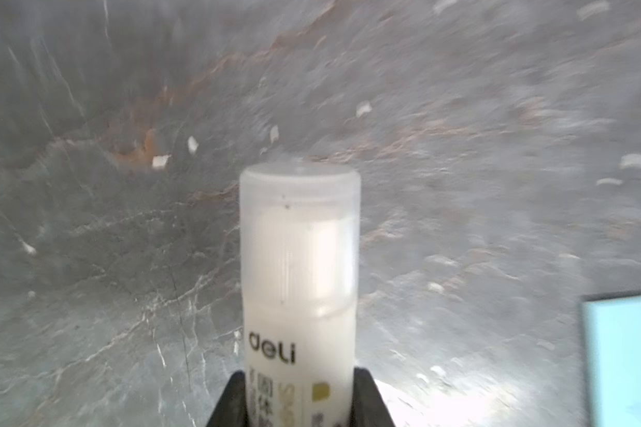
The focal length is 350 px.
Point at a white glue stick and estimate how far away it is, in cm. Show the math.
Pixel: (300, 406)
Endpoints: (246, 342), (354, 342)
Size in the image = 354 - 246 = 108 px
True size ≈ 2.2 cm
Depth = focal length · true size / size in the image = 350 · 2.2 / 108 = 7.1 cm
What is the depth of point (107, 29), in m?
0.141
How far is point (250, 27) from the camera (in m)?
0.147
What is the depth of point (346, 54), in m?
0.152
